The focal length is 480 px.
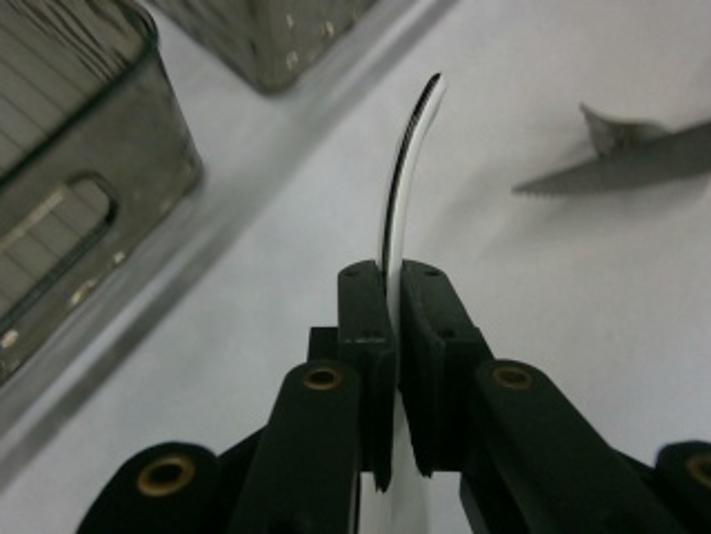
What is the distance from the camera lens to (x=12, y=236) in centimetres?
11.1

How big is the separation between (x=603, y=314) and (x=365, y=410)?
0.473ft

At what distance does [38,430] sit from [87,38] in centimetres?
12.7

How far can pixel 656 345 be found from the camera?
18.5cm

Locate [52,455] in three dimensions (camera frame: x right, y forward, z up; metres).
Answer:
(-0.099, 0.154, -0.061)

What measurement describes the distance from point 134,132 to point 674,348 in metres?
0.20

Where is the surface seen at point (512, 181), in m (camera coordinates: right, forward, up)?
(0.063, 0.195, 0.034)

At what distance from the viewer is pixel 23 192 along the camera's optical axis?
105 mm

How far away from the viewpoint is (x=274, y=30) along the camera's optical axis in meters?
0.15

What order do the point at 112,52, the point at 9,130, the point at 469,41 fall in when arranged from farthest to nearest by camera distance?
the point at 469,41 → the point at 9,130 → the point at 112,52

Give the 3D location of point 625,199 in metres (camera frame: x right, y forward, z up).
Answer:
(0.111, 0.199, 0.028)

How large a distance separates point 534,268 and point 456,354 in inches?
4.83

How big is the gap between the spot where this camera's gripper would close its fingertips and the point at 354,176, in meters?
0.09

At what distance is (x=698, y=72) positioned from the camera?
0.22 meters

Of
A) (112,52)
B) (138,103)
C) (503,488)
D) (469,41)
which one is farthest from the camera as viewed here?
(469,41)

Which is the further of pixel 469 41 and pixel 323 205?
pixel 469 41

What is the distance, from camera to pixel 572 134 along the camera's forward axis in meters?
0.20

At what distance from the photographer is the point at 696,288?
19.3 cm

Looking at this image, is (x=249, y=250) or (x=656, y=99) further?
(x=656, y=99)

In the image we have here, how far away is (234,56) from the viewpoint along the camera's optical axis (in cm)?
18.0

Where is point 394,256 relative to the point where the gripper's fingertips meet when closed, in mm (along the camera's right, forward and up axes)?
(2, 9, 10)

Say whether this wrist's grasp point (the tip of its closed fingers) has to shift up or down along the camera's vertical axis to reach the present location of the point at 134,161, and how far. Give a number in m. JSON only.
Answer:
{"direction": "up", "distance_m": 0.037}

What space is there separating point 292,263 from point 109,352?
2.74 inches

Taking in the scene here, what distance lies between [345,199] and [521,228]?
70 mm

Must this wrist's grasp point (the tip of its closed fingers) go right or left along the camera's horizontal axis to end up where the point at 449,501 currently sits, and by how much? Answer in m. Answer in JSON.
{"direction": "right", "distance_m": 0.024}

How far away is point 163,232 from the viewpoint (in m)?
0.17
